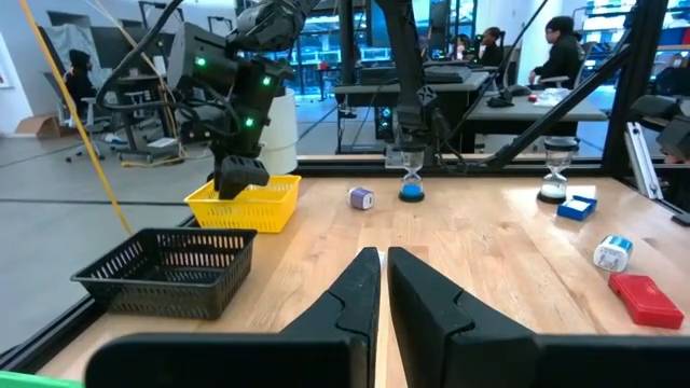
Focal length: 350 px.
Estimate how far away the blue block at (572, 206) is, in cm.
52.5
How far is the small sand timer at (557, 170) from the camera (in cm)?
56.0
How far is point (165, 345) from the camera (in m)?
0.035
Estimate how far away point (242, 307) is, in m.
0.369
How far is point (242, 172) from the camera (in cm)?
42.4
